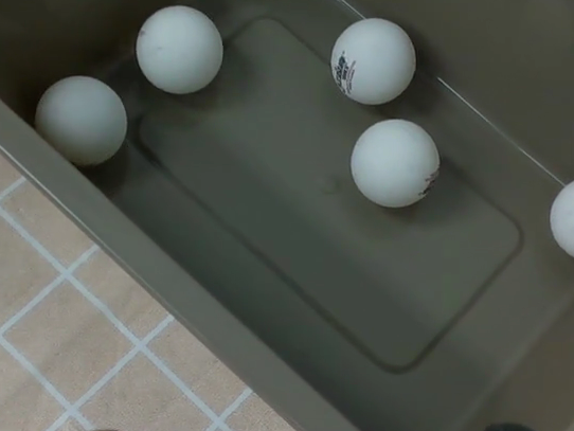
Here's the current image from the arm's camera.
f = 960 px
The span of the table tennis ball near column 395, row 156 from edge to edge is 39 mm.
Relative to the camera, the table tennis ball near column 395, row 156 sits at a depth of 428 mm.
